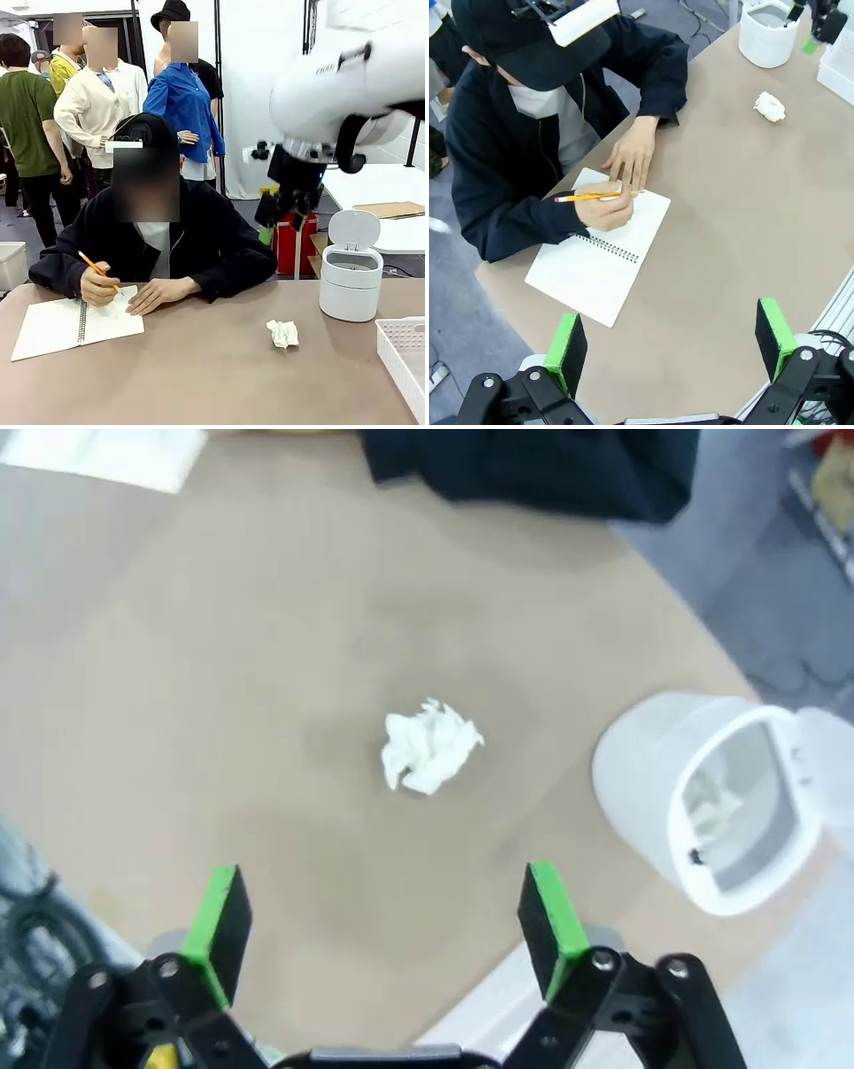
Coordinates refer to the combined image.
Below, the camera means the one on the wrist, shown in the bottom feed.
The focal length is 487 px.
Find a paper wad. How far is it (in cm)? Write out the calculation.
Position in the image: (429, 746)
Edge pixels: (386, 780), (453, 712)
Span in the image = √((453 - 386)² + (780 - 712)²) = 95 px
True span ≈ 7.4 cm
Distance from the camera = focal length × true span / span in the image = 487 × 7.4 / 95 = 37.9 cm
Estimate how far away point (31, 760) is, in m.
0.370
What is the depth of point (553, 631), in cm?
36.7
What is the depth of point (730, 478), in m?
1.152
